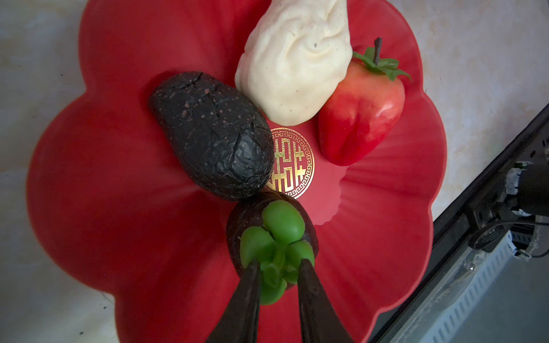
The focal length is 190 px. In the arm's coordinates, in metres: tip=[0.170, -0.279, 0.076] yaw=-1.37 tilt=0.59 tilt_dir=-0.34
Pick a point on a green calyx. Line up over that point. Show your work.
Green calyx: pixel (271, 243)
Spot straight below the gripper: (276, 272)
Offset right in the picture: about -0.003 m
Offset up in the picture: about 0.013 m
Picture right, in the arm's axes = (cos(yaw), sin(yaw)) = (cos(-1.37), sin(-1.37)) = (0.199, -0.980)
Picture up, in the arm's axes = (-sin(yaw), cos(yaw)) = (0.980, 0.199)
Move = offset right * picture right + offset up * picture up = -0.003 * (0.199, -0.980) + 0.013 * (0.980, 0.199) = (0.012, 0.006) m
New position = tip + move = (0.170, -0.279) + (0.012, 0.006) = (0.182, -0.273) m
Distance to move = sqrt(0.012^2 + 0.006^2) = 0.013 m
Lined up already (within 0.02 m)? 0.013 < 0.02, so yes
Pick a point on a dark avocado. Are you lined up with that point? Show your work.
Dark avocado: pixel (216, 129)
Spot straight below the gripper: (276, 272)
Offset right in the picture: about -0.029 m
Offset up in the picture: about 0.067 m
Picture right, in the arm's axes = (cos(yaw), sin(yaw)) = (cos(-1.37), sin(-1.37)) = (0.199, -0.980)
Picture up, in the arm's axes = (-sin(yaw), cos(yaw)) = (0.980, 0.199)
Move = offset right * picture right + offset up * picture up = -0.029 * (0.199, -0.980) + 0.067 * (0.980, 0.199) = (0.060, 0.042) m
New position = tip + move = (0.170, -0.279) + (0.060, 0.042) = (0.230, -0.237) m
Distance to move = sqrt(0.060^2 + 0.042^2) = 0.073 m
Lined up (within 0.02 m)? 0.073 >= 0.02, so no
